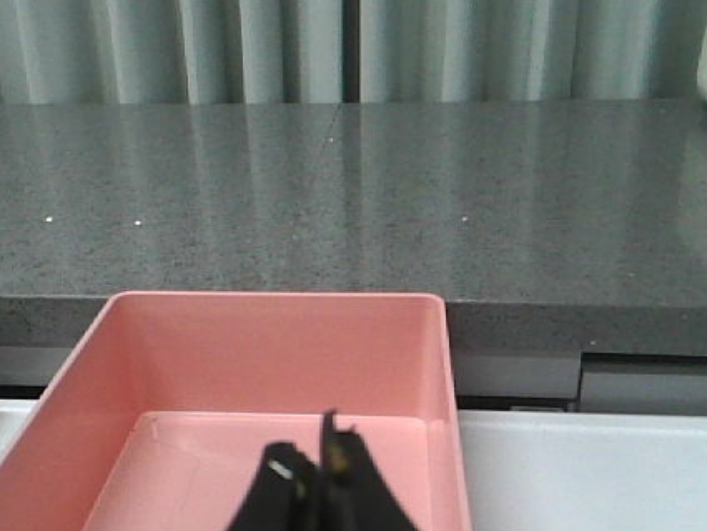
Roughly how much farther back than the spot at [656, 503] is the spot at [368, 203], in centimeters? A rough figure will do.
The spot at [368, 203] is 25 cm farther back.
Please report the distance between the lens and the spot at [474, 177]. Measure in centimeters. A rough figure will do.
Roughly 86 cm.
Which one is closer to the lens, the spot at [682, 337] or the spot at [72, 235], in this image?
Should be the spot at [682, 337].
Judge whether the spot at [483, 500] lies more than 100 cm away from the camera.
No
